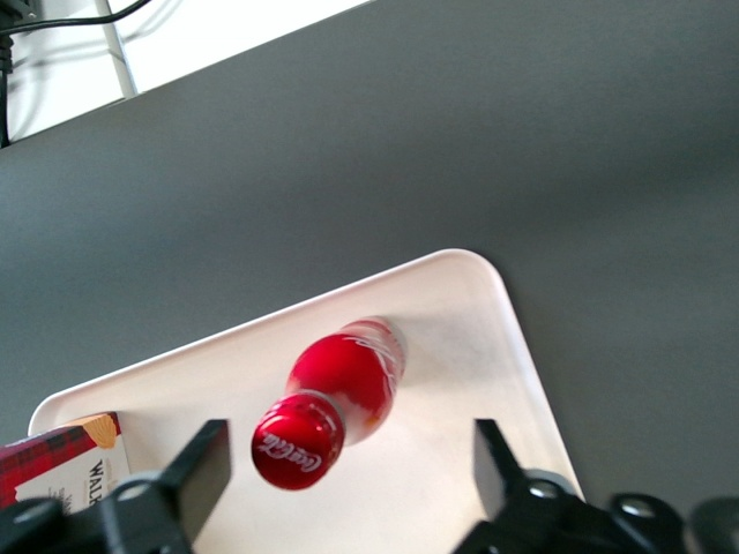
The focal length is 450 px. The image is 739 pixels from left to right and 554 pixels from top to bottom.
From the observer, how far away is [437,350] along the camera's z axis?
313 millimetres

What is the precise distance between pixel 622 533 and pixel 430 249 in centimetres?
24.2

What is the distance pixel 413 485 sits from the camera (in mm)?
314

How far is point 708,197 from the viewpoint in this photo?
0.297 m

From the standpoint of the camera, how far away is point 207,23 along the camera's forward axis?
0.346 metres

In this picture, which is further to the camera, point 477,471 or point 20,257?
point 20,257

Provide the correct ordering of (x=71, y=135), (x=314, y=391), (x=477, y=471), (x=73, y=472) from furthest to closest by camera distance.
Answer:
(x=71, y=135) > (x=73, y=472) > (x=314, y=391) > (x=477, y=471)

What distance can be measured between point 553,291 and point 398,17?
0.226 meters

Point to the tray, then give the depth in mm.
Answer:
(462,347), 311 mm

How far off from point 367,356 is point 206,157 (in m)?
0.220

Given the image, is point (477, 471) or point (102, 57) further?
point (102, 57)

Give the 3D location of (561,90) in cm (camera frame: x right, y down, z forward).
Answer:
(13.0, -13.1, 30.8)

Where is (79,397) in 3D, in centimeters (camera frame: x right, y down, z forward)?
(-22.9, 9.3, 34.2)

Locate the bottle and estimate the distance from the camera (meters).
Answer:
(336, 398), 0.167 meters

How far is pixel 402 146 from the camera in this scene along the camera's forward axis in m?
0.319

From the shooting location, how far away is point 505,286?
0.310 metres

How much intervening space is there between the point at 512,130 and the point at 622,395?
0.198m

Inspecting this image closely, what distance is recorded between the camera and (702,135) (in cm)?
29.8

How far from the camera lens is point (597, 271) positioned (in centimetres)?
30.4
